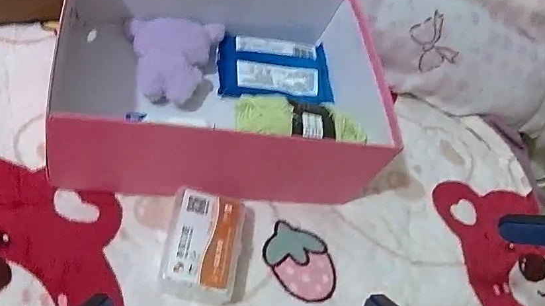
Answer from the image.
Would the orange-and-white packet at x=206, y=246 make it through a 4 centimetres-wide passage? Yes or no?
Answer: no
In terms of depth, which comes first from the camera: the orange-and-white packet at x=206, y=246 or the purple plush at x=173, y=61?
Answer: the orange-and-white packet
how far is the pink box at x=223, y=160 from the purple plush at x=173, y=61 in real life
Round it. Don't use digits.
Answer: thirteen centimetres
